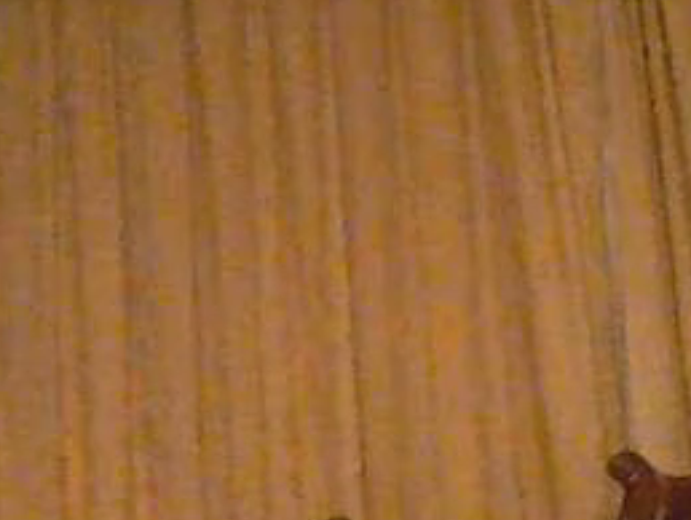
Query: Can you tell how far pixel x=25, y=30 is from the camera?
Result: Approximately 2.62m
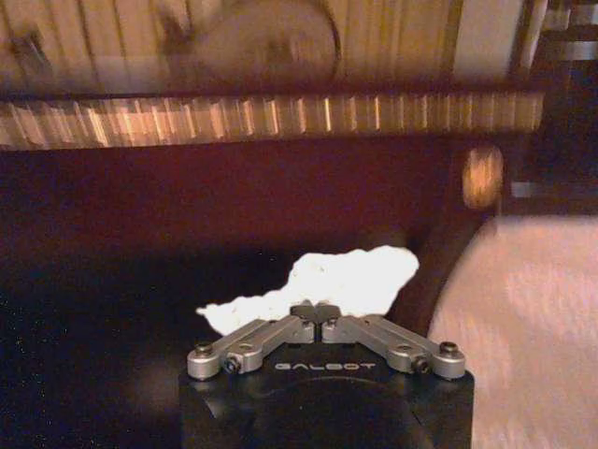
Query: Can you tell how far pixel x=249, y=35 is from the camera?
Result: Approximately 1.65m
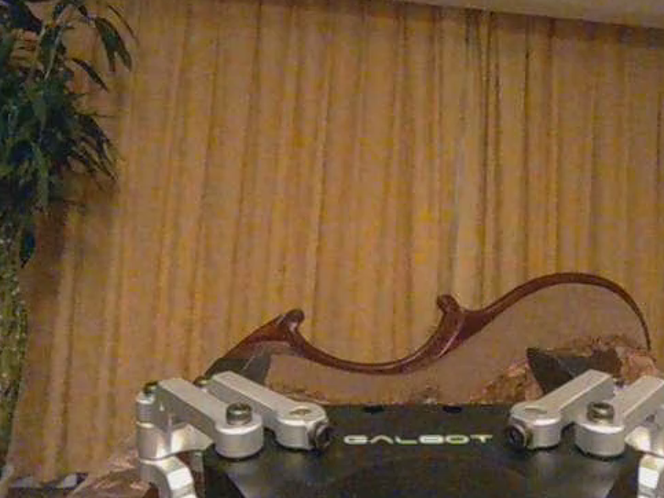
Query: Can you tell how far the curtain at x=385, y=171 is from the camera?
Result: Approximately 2.54m
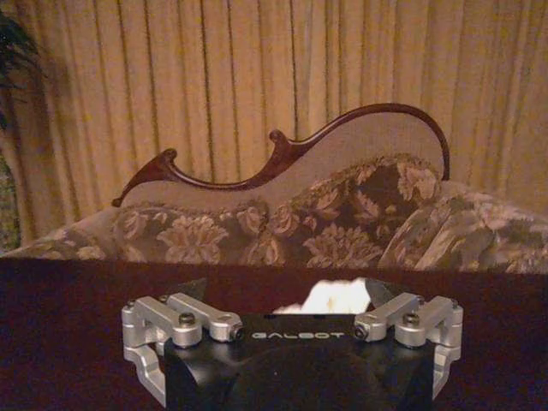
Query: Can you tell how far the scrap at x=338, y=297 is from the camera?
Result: Approximately 0.37m
